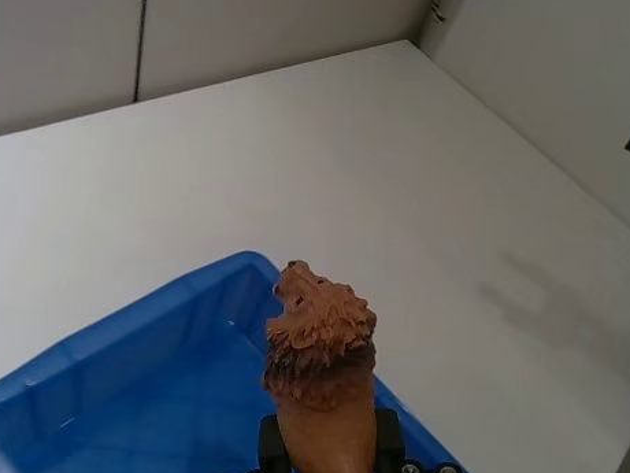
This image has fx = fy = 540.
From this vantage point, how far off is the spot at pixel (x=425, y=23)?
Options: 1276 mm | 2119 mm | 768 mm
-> 768 mm
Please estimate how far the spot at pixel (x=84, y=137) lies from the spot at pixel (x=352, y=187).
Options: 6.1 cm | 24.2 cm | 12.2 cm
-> 24.2 cm
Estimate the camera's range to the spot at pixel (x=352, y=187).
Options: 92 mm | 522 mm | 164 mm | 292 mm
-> 522 mm
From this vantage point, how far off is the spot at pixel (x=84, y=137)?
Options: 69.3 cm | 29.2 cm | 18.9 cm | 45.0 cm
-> 45.0 cm
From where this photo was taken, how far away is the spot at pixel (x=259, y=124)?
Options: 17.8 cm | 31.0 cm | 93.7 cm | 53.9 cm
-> 53.9 cm
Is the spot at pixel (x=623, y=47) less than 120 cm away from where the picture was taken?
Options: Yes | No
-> Yes
